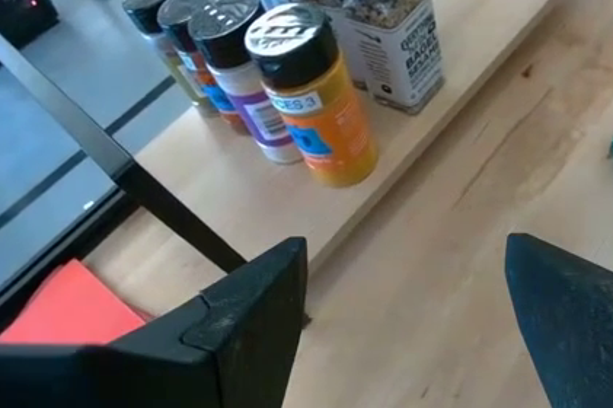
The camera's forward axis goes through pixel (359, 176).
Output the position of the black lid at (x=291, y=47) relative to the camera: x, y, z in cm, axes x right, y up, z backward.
[-3.2, 6.1, -22.5]
